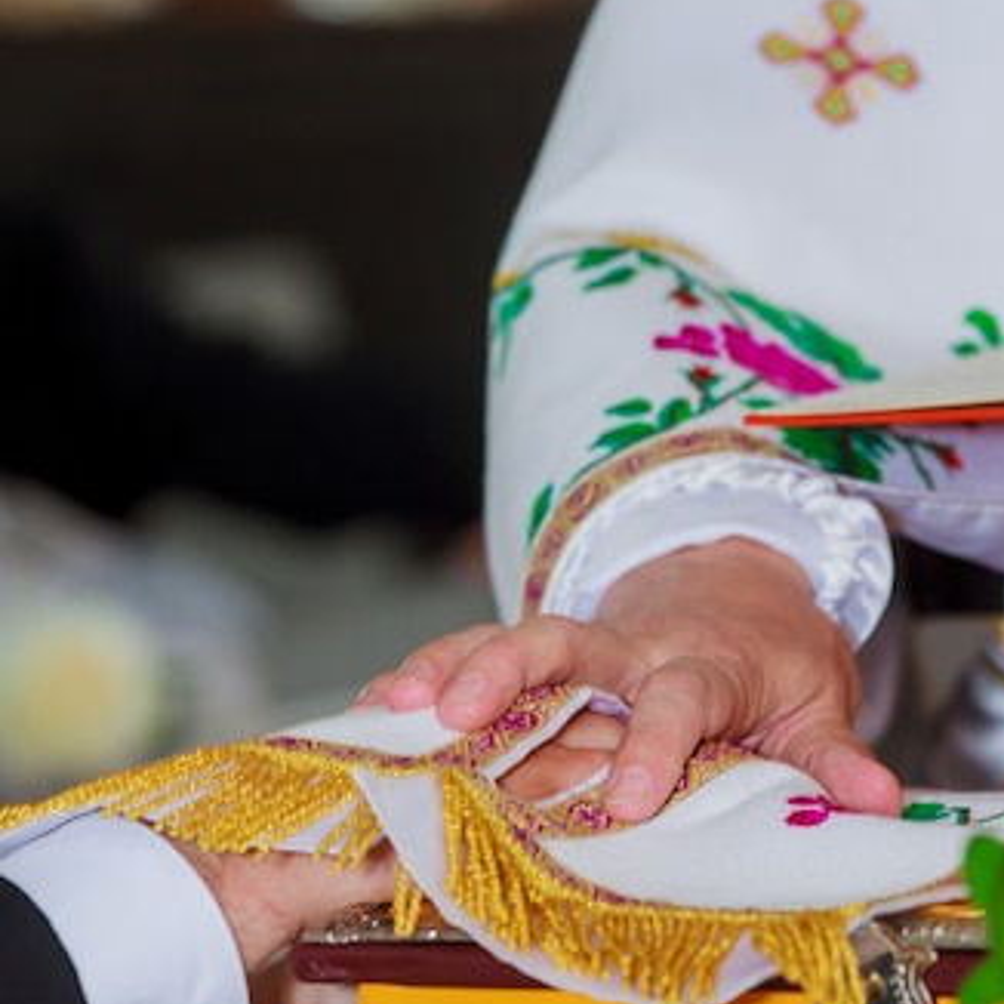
The white cuff of vestment near 743,515 appears at a camera distance of 1.72 metres.
Relative to the camera, the spot at 602,244 sits at a depth of 1.92 metres.
Between the white cuff of vestment near 743,515 and the spot at 768,97, the distance is 0.30 metres.
